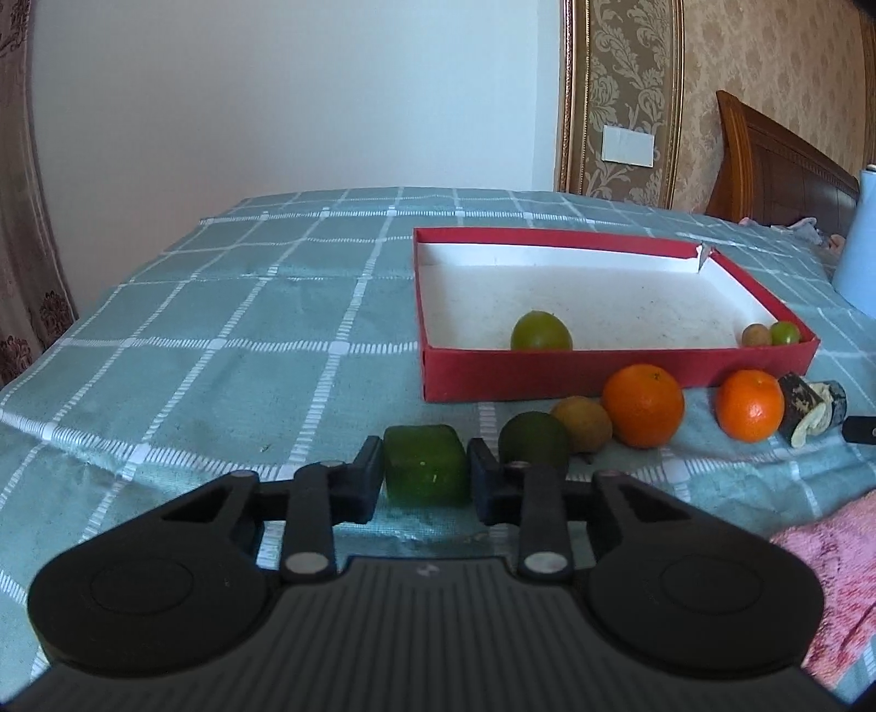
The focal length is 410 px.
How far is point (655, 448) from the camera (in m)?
0.178
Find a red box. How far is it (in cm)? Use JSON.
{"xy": [628, 297], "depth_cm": 31.6}
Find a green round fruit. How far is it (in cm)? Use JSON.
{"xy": [540, 329], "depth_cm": 21.2}
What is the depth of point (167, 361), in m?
0.239
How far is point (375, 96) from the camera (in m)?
0.736
